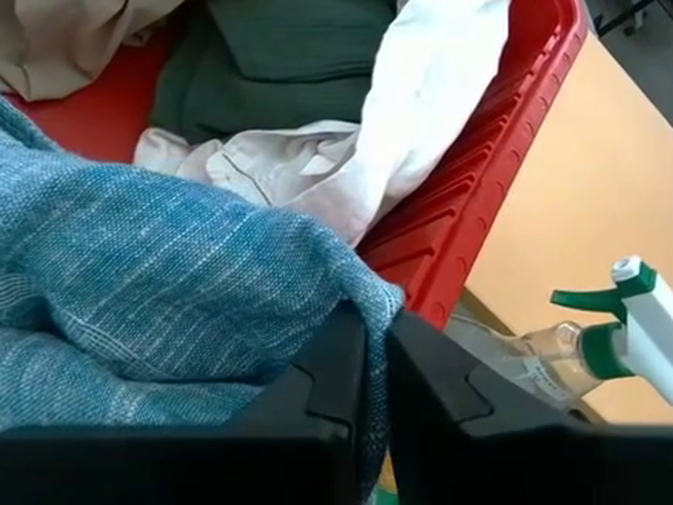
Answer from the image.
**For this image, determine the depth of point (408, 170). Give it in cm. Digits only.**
34.2

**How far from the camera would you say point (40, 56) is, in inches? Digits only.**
14.3

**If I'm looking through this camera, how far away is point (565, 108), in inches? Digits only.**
34.1

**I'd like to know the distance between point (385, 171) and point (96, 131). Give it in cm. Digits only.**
24.7

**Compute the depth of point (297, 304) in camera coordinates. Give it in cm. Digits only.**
9.8

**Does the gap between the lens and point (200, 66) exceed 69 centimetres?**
no

